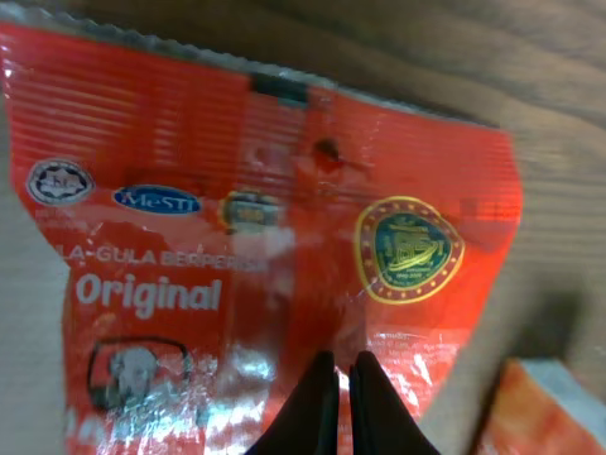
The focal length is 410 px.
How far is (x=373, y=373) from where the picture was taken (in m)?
0.079

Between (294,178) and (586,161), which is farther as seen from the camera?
(586,161)

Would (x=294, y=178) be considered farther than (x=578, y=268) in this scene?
No

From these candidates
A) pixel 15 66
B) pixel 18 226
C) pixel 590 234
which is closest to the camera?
pixel 15 66

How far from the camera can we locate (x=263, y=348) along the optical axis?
0.090 m

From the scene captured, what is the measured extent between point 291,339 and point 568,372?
11.2 cm

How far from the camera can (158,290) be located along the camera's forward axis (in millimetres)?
85

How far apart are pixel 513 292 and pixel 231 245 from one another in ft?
0.318

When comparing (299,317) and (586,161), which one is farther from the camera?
(586,161)

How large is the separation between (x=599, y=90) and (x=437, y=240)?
0.070m

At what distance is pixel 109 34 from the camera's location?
0.083m

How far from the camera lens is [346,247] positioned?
0.092 metres

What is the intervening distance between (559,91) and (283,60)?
0.258 feet

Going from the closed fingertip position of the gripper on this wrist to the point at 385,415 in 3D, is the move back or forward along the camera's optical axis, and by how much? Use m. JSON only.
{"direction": "back", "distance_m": 0.032}

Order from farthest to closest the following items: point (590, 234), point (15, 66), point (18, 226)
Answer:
point (590, 234)
point (18, 226)
point (15, 66)

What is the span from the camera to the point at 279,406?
3.60 inches

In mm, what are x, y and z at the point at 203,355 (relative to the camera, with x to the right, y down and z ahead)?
(-20, 27, 88)

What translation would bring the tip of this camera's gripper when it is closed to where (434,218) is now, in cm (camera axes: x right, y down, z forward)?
(2.4, -3.6, 0.3)

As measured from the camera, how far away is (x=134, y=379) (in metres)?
0.086

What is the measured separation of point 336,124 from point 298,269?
33 millimetres

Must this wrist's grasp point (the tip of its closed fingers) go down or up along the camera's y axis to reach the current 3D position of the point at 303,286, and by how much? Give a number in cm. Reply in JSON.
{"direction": "up", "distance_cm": 2.1}

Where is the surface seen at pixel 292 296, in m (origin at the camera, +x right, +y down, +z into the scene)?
(-0.002, 0.015, 0.090)

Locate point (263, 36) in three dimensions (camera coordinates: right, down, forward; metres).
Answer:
(-0.009, -0.043, 0.094)

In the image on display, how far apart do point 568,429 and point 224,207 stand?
119 mm

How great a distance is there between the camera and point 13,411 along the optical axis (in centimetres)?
11.6

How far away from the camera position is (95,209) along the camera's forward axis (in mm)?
82

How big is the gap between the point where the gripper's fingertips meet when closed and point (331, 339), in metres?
0.009
